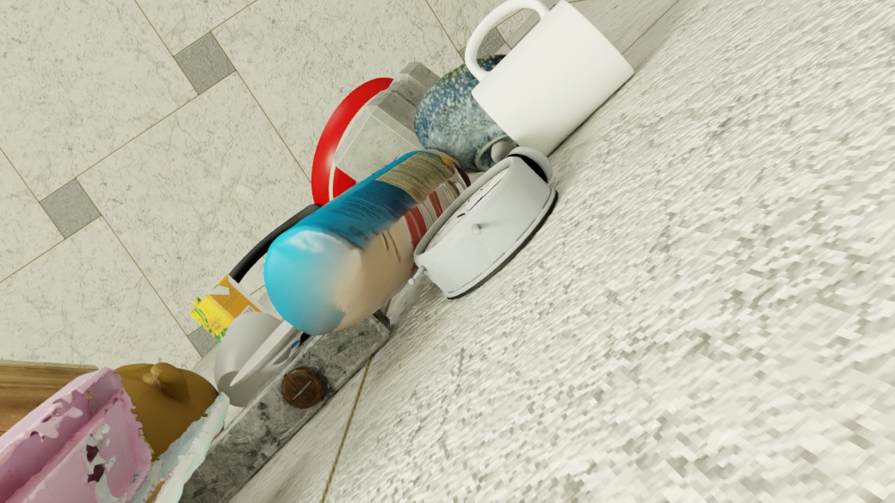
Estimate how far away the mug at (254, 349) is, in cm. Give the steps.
Edges: (288, 324), (230, 402)
Physical span ≈ 10.0 cm
Span in pixels = √((288 − 230)² + (402 − 324)²) = 97 px
Focal length ≈ 790 px
Depth = focal length × physical span / span in pixels = 790 × 10.0 / 97 = 81.4 cm
